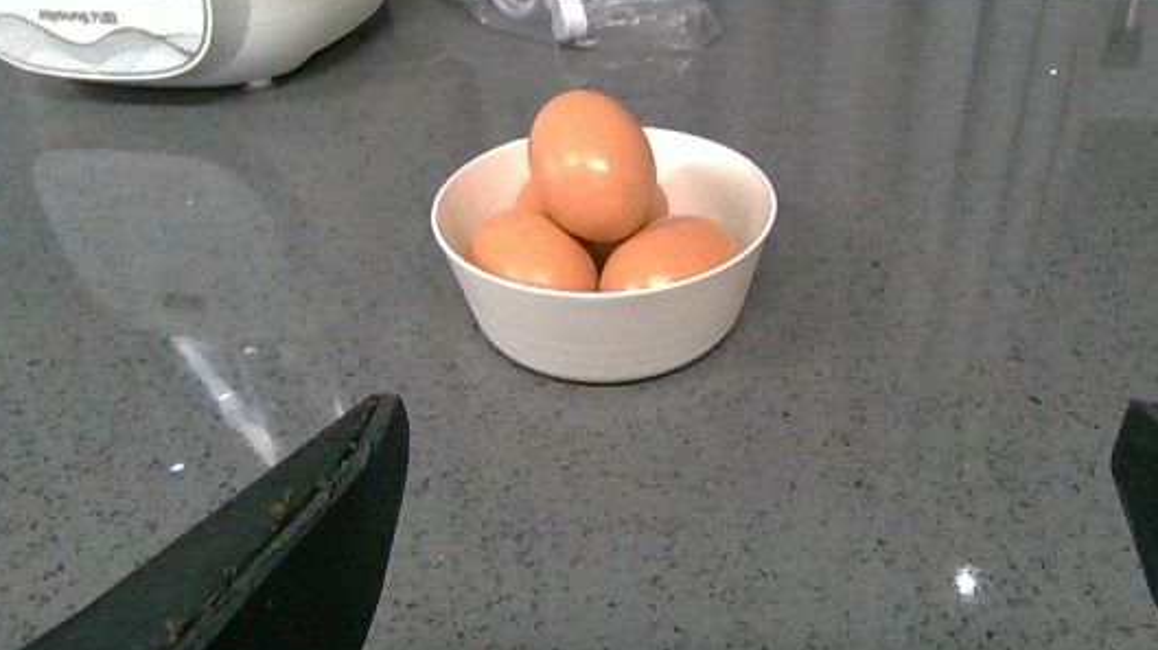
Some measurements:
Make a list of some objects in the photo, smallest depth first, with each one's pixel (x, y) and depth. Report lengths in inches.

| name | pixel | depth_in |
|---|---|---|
| white bowl | [574, 335] | 10.7 |
| brown egg | [675, 248] | 11.2 |
| brown egg | [524, 246] | 11.3 |
| brown egg | [592, 163] | 11.4 |

